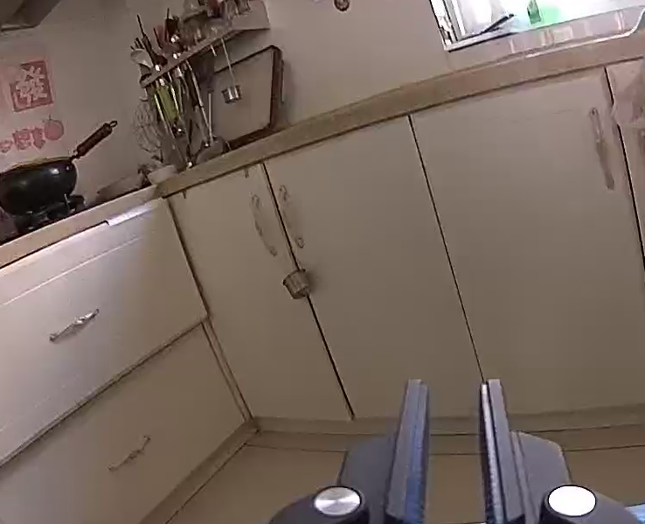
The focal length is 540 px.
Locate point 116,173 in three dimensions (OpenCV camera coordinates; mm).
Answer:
(-767, -314, 1856)

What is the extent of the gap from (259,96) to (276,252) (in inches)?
25.50

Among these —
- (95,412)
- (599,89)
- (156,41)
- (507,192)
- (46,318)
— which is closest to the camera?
(599,89)

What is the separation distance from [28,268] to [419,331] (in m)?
0.85

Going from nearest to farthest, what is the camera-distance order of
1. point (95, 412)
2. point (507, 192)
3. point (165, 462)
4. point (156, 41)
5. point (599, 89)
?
point (599, 89), point (507, 192), point (95, 412), point (165, 462), point (156, 41)

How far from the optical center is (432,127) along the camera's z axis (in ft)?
3.10

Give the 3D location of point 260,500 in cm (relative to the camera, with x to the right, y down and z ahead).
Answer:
(-17.7, 57.5, 122.7)

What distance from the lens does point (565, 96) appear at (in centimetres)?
79.7

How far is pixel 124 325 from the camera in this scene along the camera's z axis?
47.57 inches

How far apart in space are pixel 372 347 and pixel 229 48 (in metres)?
1.12

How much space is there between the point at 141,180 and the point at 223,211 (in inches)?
26.54

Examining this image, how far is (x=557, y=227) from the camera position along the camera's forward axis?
2.872 feet

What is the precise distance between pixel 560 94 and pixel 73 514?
129.1cm

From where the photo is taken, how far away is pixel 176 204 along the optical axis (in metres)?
1.36

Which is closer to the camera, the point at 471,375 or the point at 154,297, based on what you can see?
the point at 471,375

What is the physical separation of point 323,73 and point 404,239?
782mm

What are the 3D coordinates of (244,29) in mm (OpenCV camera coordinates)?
(-281, -731, 1603)

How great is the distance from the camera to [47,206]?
1.34 meters

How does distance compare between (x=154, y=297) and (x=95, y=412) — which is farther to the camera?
(x=154, y=297)

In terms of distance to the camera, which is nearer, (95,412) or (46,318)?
(46,318)

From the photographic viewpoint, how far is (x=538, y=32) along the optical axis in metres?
1.26

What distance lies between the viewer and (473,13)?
136.4 centimetres

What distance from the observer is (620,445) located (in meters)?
0.92
